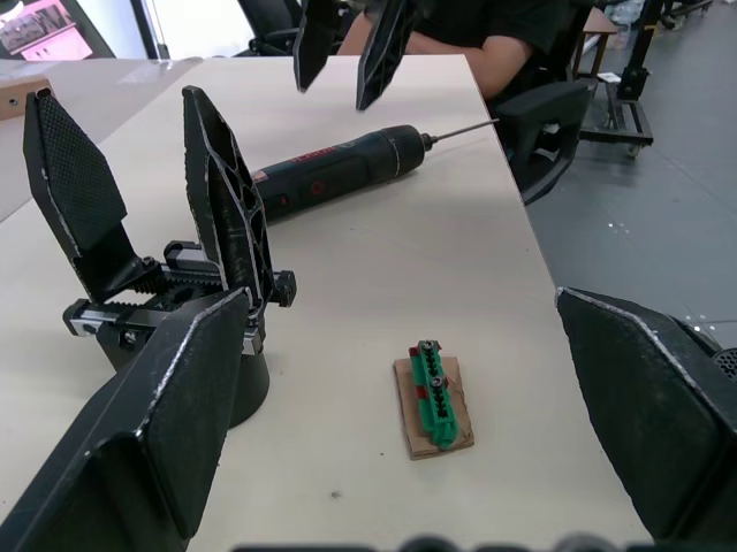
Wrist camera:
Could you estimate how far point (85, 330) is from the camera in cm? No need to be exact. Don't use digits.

seventeen centimetres

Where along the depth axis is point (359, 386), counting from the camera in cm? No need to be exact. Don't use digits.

twenty-one centimetres

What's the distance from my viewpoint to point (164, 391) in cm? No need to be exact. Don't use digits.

six centimetres

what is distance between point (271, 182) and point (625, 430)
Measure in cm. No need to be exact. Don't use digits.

twenty-seven centimetres

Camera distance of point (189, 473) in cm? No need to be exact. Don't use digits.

seven centimetres

